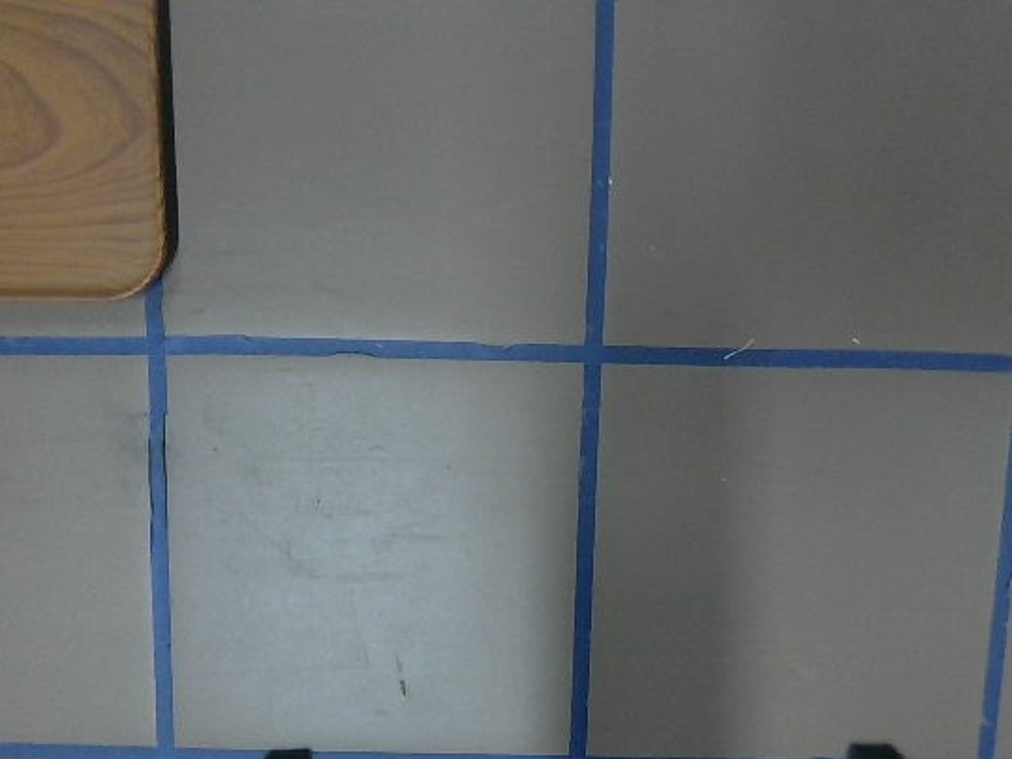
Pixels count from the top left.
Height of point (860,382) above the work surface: 0.0 cm
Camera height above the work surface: 48.0 cm
